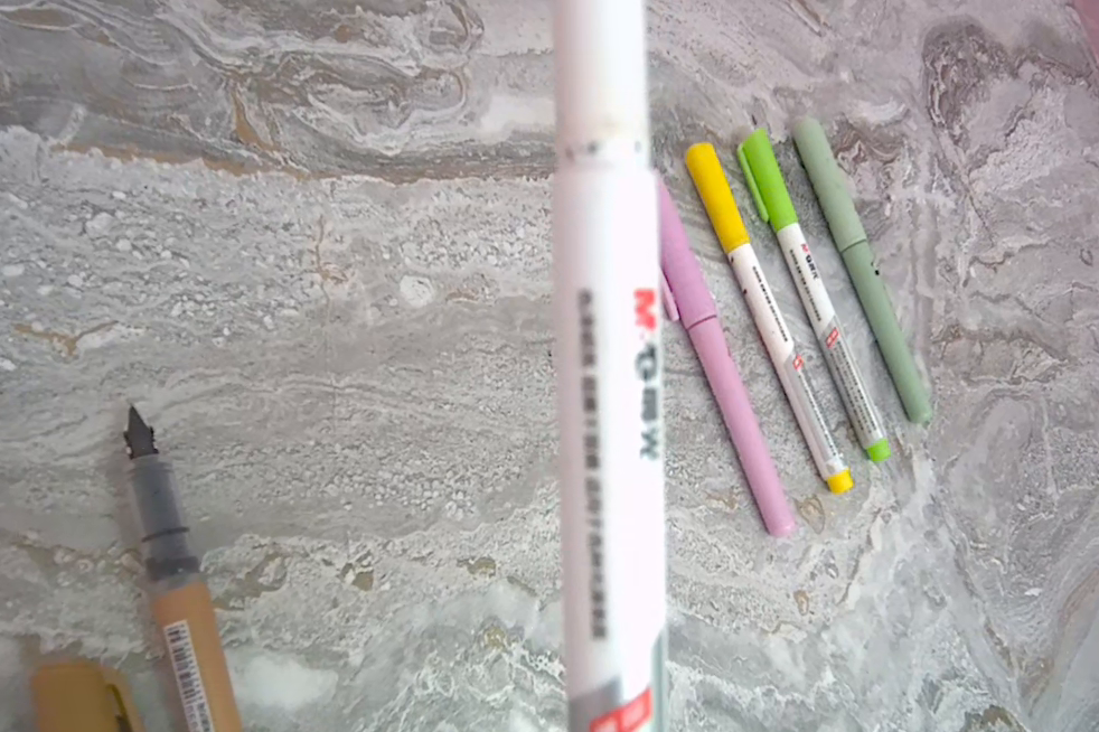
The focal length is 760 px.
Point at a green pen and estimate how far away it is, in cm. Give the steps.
Pixel: (808, 137)
Edges: (802, 117), (926, 423)
Apparent size = sqrt((926 - 802)^2 + (423 - 117)^2) = 330 px
Actual size ≈ 14.1 cm
Distance = focal length * actual size / apparent size = 760 * 14.1 / 330 = 32.5 cm
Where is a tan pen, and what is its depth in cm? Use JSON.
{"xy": [181, 602], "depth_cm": 17.6}
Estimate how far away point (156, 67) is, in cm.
21.3
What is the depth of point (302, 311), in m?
0.217
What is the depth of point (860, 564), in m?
0.305
